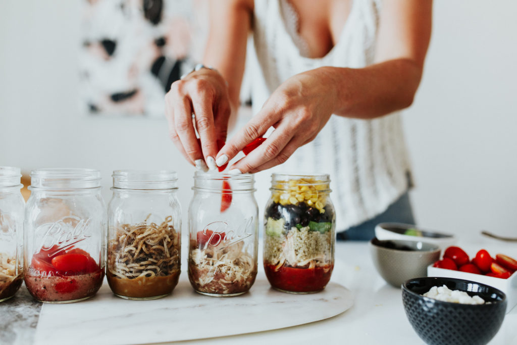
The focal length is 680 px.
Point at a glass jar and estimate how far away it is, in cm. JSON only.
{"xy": [64, 235], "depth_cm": 66.6}
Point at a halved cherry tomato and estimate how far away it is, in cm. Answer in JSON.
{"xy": [70, 262], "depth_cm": 66.5}
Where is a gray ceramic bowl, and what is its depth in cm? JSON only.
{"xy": [402, 259], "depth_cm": 76.9}
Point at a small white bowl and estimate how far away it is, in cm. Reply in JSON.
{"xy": [415, 234], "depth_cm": 90.1}
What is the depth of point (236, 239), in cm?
70.6
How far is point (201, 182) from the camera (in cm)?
72.0
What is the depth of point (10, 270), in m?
0.670
